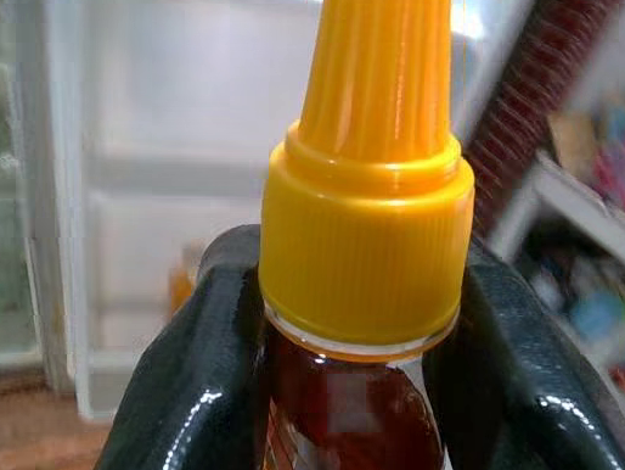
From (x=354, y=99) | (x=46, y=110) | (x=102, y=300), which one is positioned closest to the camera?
(x=354, y=99)

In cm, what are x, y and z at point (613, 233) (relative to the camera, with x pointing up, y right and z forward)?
(0.5, 69.3, 114.9)

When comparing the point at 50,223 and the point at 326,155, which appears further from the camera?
the point at 50,223

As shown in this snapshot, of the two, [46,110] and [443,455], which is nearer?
[443,455]

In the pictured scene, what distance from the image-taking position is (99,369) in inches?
22.19

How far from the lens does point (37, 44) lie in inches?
14.38

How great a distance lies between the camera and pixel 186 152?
1.532ft

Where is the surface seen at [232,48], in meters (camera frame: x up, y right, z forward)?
(0.158, -0.068, 0.412)

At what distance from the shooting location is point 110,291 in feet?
1.819

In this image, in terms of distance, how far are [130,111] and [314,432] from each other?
0.414 meters

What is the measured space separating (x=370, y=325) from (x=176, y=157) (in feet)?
1.430

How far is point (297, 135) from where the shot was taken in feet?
0.202

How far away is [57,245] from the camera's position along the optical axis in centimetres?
48.2

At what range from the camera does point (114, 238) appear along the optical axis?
1.688 feet

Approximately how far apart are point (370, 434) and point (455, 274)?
25 mm

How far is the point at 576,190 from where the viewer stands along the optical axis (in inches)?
47.93

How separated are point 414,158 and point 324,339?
0.025m

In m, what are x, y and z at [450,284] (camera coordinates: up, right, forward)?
(-0.006, 0.018, 0.065)

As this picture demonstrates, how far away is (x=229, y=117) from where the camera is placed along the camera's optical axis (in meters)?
0.455

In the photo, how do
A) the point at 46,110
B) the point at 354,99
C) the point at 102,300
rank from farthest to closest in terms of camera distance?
the point at 102,300, the point at 46,110, the point at 354,99

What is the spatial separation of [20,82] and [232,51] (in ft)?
0.548

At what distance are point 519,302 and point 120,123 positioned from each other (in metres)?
0.430

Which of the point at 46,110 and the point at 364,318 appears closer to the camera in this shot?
the point at 364,318
